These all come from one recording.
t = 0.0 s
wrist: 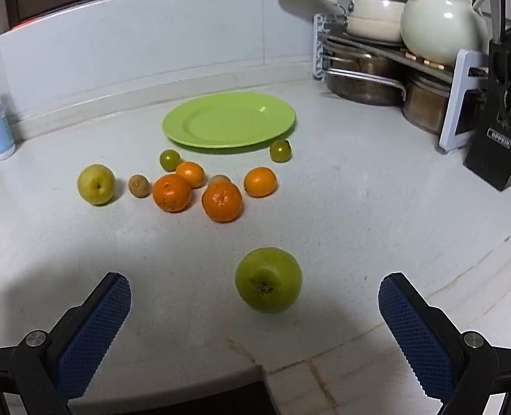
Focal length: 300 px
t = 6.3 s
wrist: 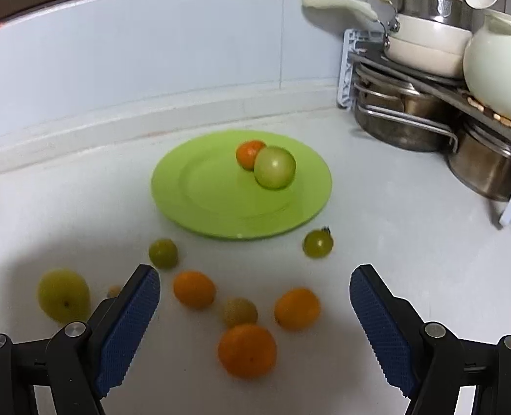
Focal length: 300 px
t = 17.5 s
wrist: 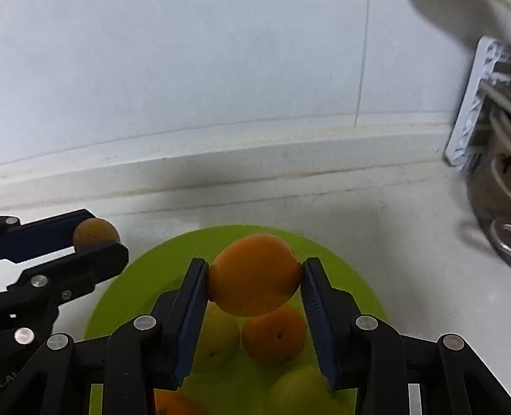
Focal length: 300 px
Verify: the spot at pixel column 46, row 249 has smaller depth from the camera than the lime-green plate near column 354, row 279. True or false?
true
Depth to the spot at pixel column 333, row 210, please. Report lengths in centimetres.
28.9
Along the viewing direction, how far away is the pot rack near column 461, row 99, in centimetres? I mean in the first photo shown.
34.3
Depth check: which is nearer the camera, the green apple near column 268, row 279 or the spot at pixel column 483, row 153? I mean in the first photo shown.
green apple near column 268, row 279
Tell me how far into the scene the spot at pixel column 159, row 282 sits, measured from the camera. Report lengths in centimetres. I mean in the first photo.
25.6
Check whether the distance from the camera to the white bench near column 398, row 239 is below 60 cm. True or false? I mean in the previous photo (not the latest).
true
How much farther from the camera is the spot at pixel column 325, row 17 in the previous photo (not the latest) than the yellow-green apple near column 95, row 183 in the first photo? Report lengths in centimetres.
14.9
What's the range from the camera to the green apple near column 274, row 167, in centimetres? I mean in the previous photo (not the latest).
34.0
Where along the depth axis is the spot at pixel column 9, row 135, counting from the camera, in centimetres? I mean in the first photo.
45.6
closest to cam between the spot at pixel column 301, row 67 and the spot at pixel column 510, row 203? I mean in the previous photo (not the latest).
spot at pixel column 510, row 203
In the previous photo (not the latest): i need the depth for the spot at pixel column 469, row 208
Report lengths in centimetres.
34.5
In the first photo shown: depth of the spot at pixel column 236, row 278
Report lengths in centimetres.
22.3
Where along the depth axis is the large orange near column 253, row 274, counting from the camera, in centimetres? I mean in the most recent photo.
10.9
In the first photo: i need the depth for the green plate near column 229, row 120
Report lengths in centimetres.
50.2
